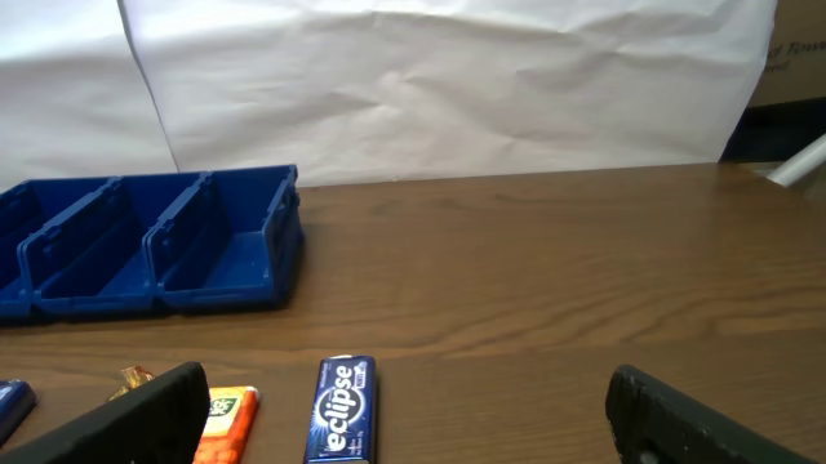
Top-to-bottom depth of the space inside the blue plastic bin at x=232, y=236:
78 millimeters
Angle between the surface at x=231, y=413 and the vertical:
86 deg
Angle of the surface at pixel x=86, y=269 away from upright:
3 deg
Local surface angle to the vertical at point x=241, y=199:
1 deg
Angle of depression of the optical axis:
30 deg
